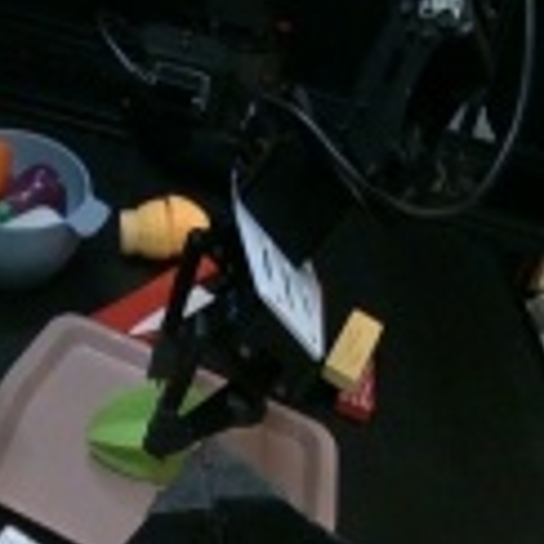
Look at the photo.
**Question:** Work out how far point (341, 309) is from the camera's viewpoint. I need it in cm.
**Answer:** 61.3 centimetres

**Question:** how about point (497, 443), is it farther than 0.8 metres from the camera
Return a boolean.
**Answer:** false

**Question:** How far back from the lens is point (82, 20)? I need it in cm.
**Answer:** 89.8 centimetres

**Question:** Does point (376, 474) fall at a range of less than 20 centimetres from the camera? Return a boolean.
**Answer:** false

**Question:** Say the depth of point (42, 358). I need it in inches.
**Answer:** 18.1 inches

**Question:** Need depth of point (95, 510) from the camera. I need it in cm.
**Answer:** 39.9 centimetres

